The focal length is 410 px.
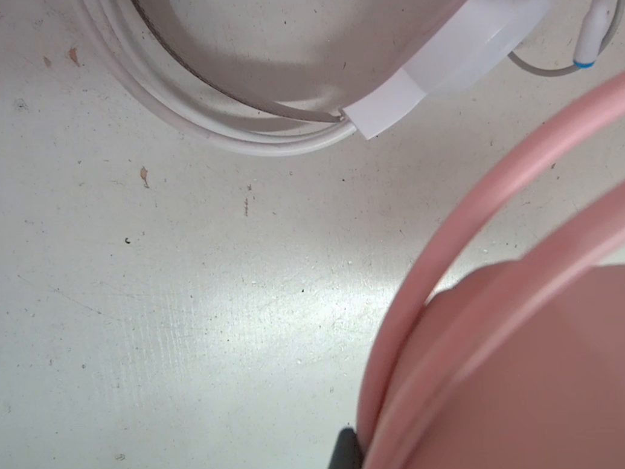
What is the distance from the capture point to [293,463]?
295mm

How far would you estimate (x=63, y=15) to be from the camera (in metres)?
0.218

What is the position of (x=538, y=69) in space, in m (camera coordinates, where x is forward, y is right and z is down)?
(0.256, 0.154, -0.105)

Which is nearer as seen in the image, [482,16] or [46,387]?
[482,16]

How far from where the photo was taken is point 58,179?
9.24 inches

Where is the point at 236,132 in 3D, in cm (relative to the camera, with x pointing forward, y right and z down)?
(23.3, -4.1, -5.3)

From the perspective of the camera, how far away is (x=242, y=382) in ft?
0.905

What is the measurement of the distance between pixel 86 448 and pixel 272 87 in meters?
0.233

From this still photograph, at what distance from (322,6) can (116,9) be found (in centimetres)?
10.6

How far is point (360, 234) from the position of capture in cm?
26.4

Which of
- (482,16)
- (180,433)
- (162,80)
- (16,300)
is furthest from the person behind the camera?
(180,433)

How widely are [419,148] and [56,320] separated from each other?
233 mm

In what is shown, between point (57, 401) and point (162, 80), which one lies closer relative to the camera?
point (162, 80)

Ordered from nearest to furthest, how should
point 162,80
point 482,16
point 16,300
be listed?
point 482,16 → point 162,80 → point 16,300

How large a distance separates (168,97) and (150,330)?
0.420 feet

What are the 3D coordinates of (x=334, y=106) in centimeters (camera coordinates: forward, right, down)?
(24.5, 1.5, -7.2)

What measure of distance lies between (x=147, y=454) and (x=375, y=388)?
0.835ft

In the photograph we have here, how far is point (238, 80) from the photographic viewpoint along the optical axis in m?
0.234

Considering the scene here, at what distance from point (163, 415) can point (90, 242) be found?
111 mm

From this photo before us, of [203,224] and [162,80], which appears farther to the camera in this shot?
[203,224]

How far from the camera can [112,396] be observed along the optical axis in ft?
0.871

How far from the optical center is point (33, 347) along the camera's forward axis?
0.253 m

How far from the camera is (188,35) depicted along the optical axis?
0.742ft
